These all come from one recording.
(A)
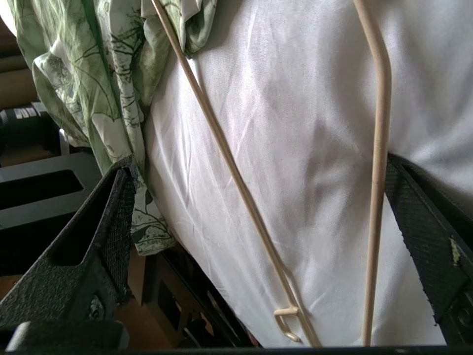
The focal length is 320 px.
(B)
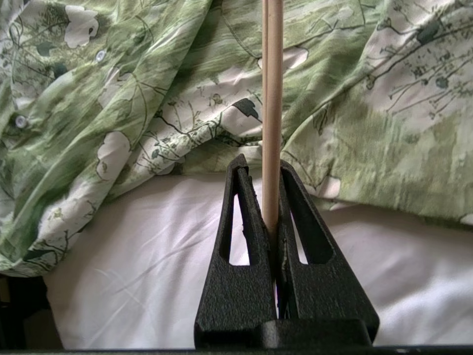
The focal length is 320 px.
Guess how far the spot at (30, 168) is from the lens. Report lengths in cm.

30.5 cm

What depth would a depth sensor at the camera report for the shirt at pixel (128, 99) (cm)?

26.5 cm

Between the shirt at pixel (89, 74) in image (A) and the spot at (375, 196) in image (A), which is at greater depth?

the shirt at pixel (89, 74) in image (A)

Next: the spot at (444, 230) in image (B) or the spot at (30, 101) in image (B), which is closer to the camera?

the spot at (444, 230) in image (B)

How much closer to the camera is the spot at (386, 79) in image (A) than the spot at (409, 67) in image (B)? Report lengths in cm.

13.1 cm

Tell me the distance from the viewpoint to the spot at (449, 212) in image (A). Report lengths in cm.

8.1 cm

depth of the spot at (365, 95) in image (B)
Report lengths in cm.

23.3 cm

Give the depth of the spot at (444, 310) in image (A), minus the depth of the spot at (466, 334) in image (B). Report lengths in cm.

-10.3 cm

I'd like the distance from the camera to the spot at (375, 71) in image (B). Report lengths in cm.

23.1 cm

